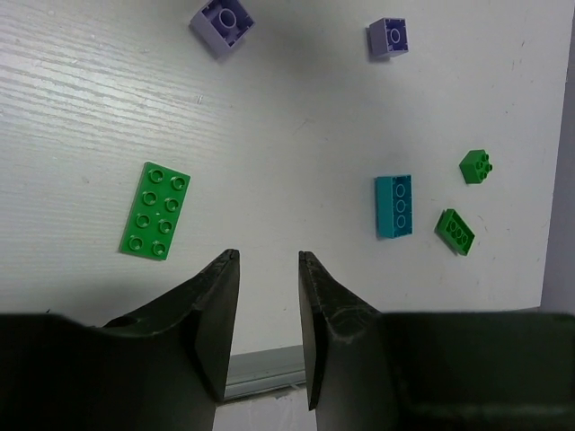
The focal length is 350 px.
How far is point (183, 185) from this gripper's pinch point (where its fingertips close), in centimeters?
12.7

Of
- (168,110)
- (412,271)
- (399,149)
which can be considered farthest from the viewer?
(412,271)

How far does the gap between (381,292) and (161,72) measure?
0.996ft

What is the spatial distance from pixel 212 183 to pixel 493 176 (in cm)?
42.5

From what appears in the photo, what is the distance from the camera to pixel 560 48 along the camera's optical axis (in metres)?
0.588

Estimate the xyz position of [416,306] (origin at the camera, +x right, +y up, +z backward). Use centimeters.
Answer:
(16.4, -10.6, -42.5)

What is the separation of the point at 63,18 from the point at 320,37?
0.203m

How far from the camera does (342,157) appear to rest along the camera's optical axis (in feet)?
1.128

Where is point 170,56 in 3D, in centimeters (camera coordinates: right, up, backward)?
(-7.9, 11.6, -25.0)

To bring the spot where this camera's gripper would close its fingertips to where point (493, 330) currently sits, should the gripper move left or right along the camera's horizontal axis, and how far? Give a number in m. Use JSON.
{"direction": "right", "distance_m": 0.025}

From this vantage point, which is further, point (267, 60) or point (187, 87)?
point (267, 60)

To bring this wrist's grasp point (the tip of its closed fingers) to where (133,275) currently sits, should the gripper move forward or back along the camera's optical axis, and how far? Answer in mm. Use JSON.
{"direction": "forward", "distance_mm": 98}

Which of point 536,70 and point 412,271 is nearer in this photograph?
point 412,271

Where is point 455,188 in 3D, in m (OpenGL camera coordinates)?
(0.224, 0.040, -0.451)

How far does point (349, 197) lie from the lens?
1.156ft

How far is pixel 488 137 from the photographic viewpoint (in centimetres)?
48.5

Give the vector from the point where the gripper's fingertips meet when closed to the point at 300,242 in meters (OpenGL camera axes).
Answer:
(0.023, -0.005, -0.175)

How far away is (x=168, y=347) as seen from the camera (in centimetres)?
5.8

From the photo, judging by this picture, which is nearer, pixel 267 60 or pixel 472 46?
pixel 267 60

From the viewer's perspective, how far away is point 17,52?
204 mm

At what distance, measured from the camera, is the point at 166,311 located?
0.082 meters

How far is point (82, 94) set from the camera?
22.3 cm

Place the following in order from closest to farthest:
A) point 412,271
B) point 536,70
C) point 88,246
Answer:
point 88,246
point 412,271
point 536,70

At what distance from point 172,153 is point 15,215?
104 millimetres

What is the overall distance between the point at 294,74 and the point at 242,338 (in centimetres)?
23.2

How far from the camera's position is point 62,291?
8.86 inches

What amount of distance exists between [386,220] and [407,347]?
0.346m
